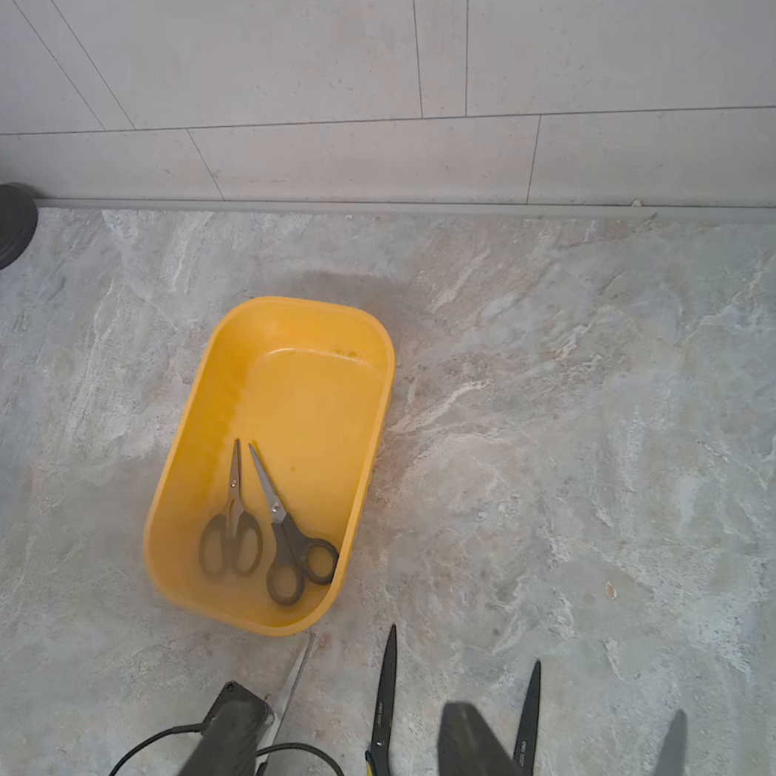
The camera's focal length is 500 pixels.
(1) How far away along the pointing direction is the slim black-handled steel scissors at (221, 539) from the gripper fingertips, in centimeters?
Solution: Around 30.5 cm.
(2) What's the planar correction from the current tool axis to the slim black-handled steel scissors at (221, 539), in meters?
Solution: 0.116 m left, then 0.190 m down.
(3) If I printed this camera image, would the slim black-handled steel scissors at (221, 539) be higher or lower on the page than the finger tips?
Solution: Higher.
